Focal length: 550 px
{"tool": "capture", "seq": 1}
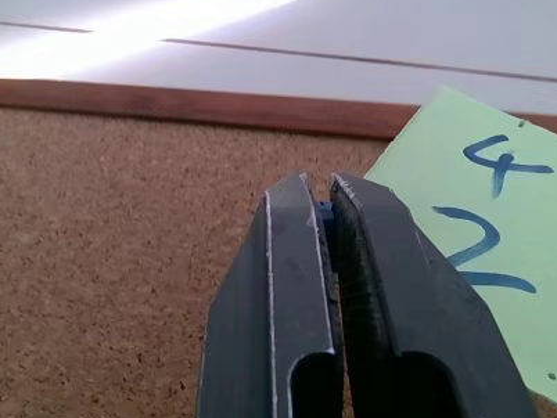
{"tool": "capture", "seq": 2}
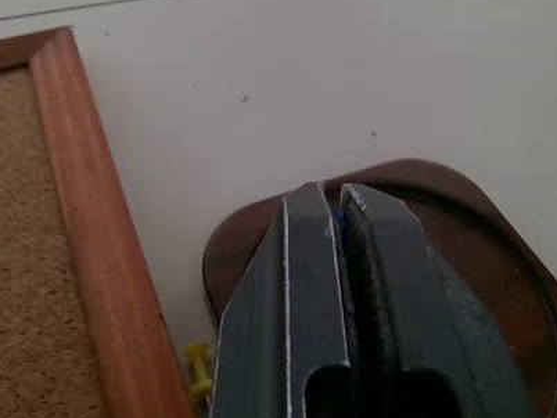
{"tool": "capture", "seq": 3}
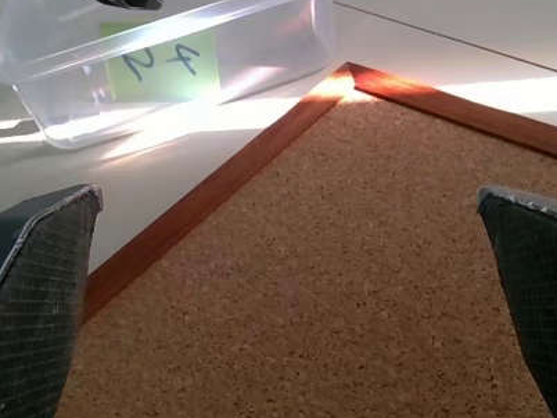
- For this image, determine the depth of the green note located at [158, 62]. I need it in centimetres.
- 29.2 cm
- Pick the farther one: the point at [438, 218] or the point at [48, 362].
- the point at [438, 218]
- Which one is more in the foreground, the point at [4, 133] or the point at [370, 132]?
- the point at [370, 132]
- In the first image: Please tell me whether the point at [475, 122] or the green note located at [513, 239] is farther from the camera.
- the point at [475, 122]
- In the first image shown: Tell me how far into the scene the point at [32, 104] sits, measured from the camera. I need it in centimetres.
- 21.5 cm
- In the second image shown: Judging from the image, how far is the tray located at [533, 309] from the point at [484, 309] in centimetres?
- 9.6 cm
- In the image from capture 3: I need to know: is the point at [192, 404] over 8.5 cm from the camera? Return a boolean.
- true
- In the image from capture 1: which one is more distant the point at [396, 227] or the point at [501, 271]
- the point at [501, 271]
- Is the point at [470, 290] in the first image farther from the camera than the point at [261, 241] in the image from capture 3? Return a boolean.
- false
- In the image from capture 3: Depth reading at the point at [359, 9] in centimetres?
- 37.6 cm
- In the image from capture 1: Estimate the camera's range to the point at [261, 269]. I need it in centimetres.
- 7.1 cm
